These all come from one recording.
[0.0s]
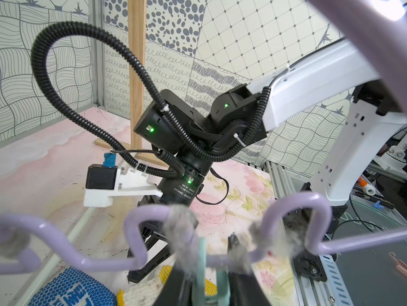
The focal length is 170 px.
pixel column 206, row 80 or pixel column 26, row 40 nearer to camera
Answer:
pixel column 26, row 40
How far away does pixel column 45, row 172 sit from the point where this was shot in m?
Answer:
0.392 meters
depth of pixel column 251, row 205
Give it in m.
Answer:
0.493 meters
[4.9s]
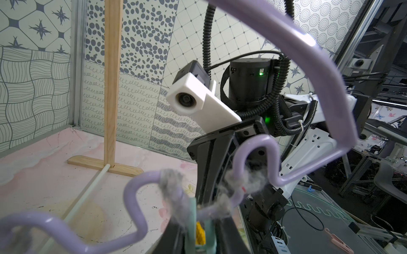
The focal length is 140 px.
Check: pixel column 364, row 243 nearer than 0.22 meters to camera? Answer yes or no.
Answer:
no
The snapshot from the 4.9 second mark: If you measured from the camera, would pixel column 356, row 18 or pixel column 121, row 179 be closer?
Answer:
pixel column 121, row 179
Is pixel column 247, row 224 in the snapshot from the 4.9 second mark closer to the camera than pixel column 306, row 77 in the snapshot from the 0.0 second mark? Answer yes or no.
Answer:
no
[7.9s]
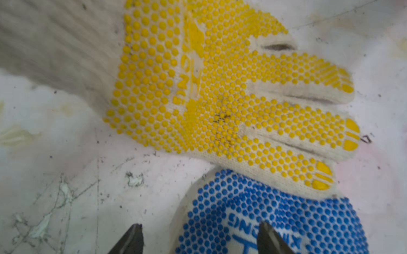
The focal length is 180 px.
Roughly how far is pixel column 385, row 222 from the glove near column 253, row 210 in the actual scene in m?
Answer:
0.092 meters
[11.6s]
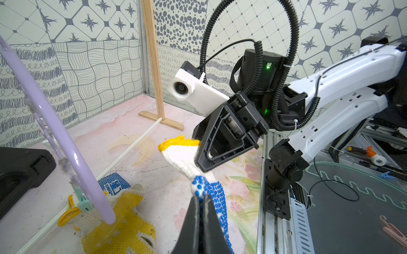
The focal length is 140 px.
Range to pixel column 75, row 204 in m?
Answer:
0.309 meters
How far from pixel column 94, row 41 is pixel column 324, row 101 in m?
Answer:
0.759 meters
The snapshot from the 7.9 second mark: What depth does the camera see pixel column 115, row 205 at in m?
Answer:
0.119 meters
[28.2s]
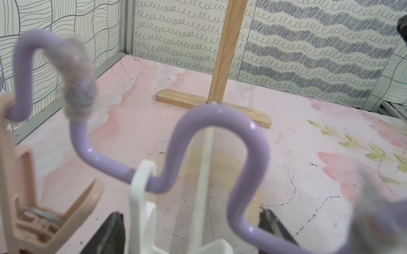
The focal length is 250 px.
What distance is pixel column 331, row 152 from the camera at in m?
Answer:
0.458 meters
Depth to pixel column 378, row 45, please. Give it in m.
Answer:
0.611 meters
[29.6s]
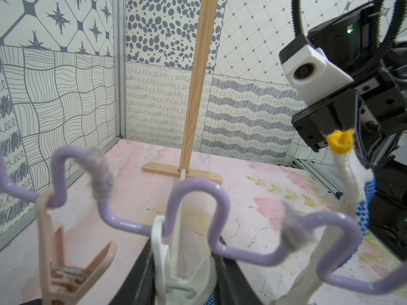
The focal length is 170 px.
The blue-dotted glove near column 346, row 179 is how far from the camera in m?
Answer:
0.157 meters
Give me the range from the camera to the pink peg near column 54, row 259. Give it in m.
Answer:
0.087 meters
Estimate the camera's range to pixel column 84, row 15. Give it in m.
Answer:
0.381 meters
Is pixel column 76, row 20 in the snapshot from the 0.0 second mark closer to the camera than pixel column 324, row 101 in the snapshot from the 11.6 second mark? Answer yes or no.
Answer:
no
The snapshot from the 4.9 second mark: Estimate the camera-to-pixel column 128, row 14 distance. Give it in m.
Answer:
0.527 meters
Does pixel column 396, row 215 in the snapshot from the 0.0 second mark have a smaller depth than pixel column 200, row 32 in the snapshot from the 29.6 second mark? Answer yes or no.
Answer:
no
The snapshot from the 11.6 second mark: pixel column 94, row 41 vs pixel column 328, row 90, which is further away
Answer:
pixel column 94, row 41
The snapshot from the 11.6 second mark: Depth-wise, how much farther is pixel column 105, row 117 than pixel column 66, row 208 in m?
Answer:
0.293 meters
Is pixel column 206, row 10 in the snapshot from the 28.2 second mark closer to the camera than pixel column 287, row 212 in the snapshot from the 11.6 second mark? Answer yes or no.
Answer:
no
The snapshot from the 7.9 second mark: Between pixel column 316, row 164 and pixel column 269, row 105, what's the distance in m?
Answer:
0.044 meters
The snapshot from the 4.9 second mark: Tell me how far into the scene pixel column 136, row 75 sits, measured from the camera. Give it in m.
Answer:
0.597 meters
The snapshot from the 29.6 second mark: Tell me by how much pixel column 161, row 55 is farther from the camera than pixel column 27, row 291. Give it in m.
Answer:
0.383 meters
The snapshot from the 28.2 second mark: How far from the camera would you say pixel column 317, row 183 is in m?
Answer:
0.389 meters
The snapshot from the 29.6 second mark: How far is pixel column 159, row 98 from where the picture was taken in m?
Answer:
0.640 meters
